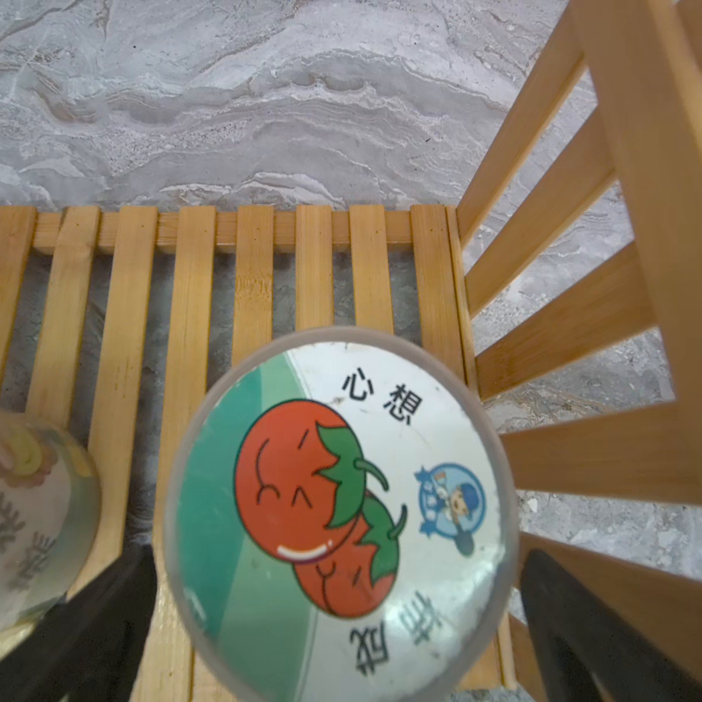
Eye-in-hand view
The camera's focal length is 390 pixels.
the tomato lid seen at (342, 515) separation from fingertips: 0.5 inches
